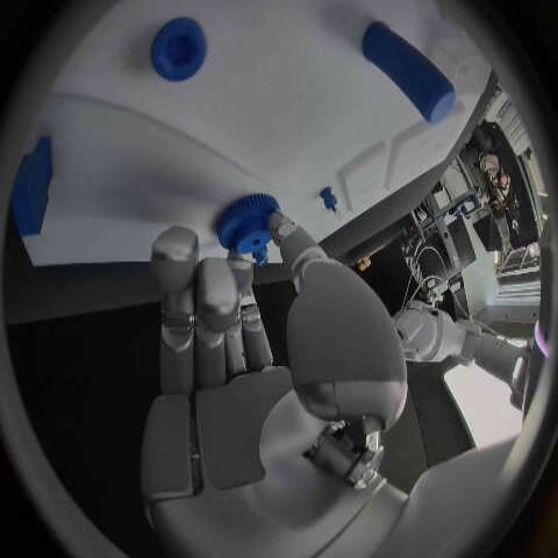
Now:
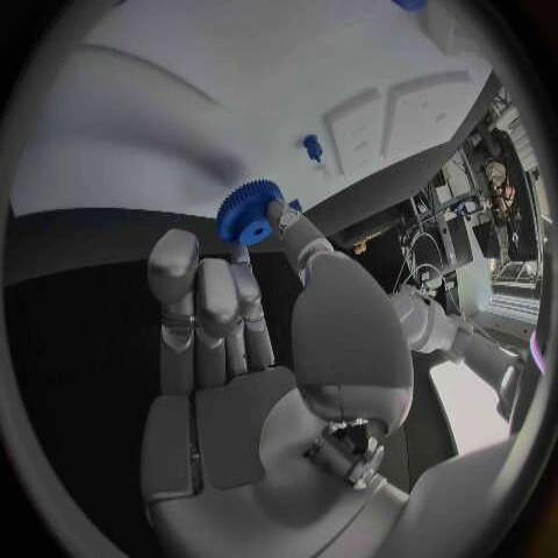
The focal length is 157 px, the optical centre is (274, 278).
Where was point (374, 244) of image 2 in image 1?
[379, 258]
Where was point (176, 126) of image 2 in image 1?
[213, 192]
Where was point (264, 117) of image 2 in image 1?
[290, 180]
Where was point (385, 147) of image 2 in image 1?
[388, 181]
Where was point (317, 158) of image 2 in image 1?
[332, 205]
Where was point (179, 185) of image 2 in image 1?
[209, 239]
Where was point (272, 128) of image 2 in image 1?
[295, 187]
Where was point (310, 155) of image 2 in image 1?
[326, 203]
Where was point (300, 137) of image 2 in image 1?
[317, 190]
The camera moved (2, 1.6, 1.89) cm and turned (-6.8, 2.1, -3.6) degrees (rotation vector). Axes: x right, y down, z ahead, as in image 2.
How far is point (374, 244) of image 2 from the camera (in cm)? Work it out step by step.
Same point in image 1: (379, 258)
Lens distortion: too large to triangulate
Depth: about 235.0 cm
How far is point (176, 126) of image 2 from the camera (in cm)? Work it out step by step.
Same point in image 1: (213, 192)
Lens distortion: too large to triangulate
Depth: about 6.8 cm
